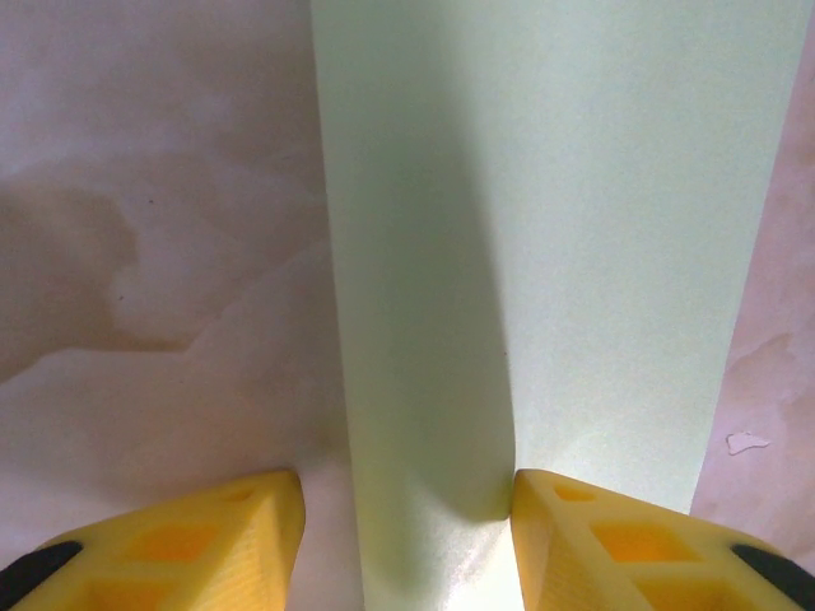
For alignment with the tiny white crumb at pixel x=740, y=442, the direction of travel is right.
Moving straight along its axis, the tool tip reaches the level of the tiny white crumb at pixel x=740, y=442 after 0.032 metres.
